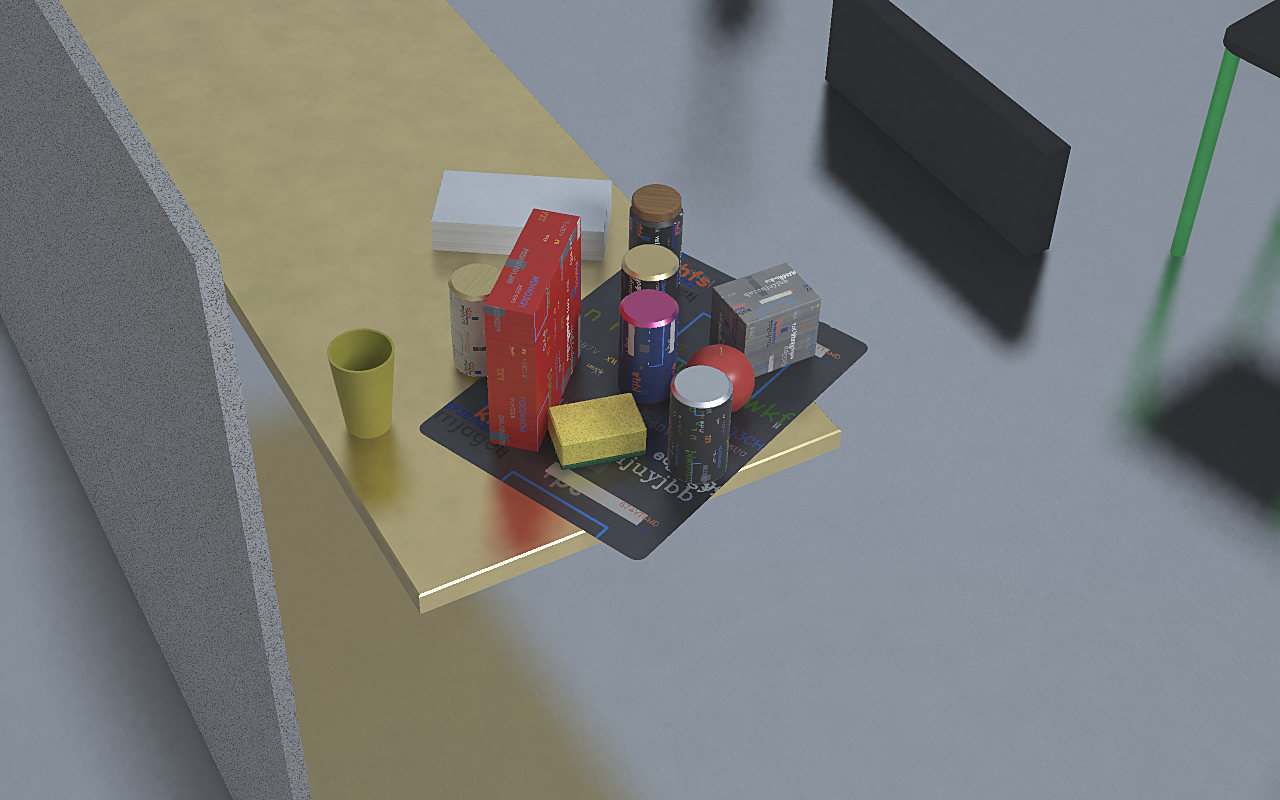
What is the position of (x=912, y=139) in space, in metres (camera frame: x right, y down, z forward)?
(0.525, -0.502, 3.569)

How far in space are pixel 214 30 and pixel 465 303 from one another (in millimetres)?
858

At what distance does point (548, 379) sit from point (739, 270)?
133.5 centimetres

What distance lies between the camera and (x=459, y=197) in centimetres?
231.8

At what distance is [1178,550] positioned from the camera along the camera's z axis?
2.844 m

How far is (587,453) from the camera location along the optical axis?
2.025 m

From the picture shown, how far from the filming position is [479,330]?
6.850 feet

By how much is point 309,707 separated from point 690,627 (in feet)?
1.831

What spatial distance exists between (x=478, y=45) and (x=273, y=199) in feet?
1.462

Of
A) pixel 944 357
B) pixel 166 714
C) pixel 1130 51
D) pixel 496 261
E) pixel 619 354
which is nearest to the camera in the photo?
pixel 619 354

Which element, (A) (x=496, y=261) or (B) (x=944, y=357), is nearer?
(A) (x=496, y=261)

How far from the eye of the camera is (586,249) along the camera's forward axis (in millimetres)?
2293

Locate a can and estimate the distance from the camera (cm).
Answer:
(699, 424), 195.5 cm

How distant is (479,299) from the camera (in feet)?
6.755

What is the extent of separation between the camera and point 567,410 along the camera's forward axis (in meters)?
2.045

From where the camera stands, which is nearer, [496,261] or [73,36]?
[73,36]

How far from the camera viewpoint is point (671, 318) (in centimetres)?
204.0

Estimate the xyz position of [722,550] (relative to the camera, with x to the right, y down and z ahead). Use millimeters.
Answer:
(126, 229, 2825)
